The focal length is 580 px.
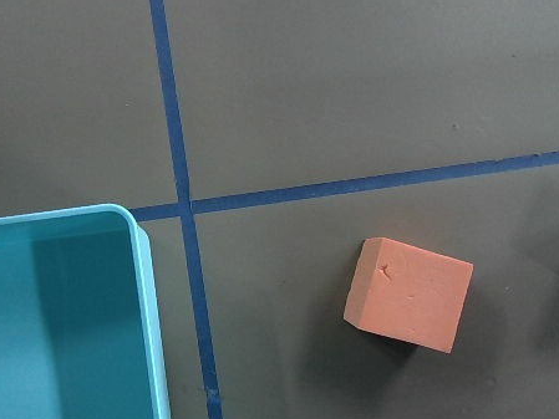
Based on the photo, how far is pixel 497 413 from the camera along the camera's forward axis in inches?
16.74

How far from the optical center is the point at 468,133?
435 mm

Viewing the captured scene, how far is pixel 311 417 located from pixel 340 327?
0.068 m

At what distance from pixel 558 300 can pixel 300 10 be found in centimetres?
29.0

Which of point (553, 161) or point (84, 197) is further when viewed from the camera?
point (553, 161)

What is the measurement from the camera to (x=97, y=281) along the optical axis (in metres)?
0.407

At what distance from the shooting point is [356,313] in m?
0.378

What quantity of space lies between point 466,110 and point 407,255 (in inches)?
5.45

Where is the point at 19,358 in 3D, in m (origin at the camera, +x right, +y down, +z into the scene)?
(-0.180, 0.104, 0.400)

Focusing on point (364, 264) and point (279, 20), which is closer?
point (364, 264)

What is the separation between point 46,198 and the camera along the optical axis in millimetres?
409

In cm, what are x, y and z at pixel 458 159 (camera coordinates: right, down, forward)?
(13.4, -3.7, 43.4)

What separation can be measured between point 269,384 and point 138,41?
0.866ft

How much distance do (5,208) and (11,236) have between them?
37mm

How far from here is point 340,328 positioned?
42.0 centimetres

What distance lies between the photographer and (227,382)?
41.1 cm

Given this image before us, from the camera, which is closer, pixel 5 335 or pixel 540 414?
pixel 5 335

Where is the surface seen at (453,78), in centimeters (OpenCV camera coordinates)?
(13.1, -9.8, 43.7)

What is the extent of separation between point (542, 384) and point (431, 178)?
0.580 feet

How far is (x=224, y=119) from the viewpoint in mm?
422

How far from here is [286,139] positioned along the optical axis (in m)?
0.425
